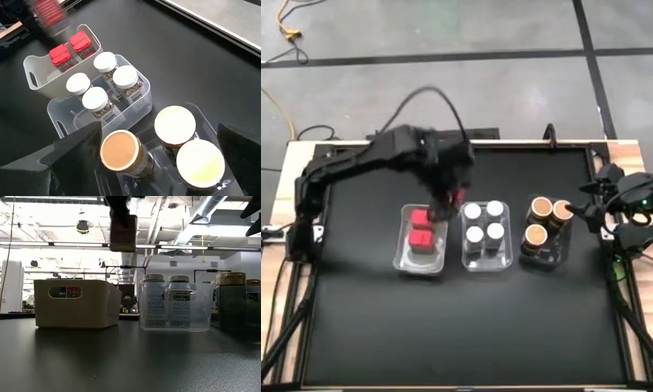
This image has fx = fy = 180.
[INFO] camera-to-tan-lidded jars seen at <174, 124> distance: 0.242 m.
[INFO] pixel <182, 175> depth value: 0.205 m.
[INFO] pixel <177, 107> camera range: 0.253 m.
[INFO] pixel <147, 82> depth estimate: 0.334 m.
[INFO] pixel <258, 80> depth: 0.353 m.
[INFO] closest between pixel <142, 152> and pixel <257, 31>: Pixel <142, 152>.
